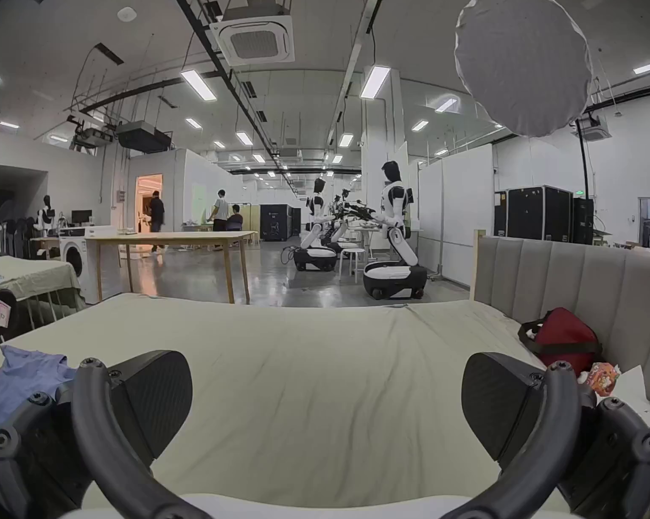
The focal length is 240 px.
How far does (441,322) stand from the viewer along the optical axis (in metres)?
0.908

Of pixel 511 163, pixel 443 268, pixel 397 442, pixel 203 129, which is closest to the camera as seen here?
pixel 397 442

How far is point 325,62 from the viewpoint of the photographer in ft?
15.489

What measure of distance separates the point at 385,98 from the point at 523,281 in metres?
6.404

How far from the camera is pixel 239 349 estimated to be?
2.367 feet

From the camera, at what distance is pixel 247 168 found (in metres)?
7.484

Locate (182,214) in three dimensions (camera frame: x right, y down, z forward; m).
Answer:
(-4.146, -1.237, 6.147)

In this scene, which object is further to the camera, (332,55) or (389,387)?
(332,55)

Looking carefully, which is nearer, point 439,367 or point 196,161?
point 439,367

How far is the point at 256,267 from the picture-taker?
4.403 metres

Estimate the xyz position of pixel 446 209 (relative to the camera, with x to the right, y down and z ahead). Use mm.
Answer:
(1722, -683, 3066)

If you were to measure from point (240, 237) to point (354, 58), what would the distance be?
4.288m

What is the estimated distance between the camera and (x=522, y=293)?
74.9cm

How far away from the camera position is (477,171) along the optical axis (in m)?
2.356

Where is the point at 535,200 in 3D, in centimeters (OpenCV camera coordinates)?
(339.9, -87.4, 282.9)

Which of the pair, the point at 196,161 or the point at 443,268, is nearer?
the point at 443,268

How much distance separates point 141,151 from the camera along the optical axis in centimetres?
546.5

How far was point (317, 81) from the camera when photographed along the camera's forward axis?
18.278ft

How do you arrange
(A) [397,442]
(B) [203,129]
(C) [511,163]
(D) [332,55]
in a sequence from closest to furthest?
(A) [397,442] → (D) [332,55] → (C) [511,163] → (B) [203,129]

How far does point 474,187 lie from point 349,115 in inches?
216.63

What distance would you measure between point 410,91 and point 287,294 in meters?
6.713

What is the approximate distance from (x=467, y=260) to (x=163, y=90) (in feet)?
28.699

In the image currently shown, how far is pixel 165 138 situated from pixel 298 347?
25.314ft
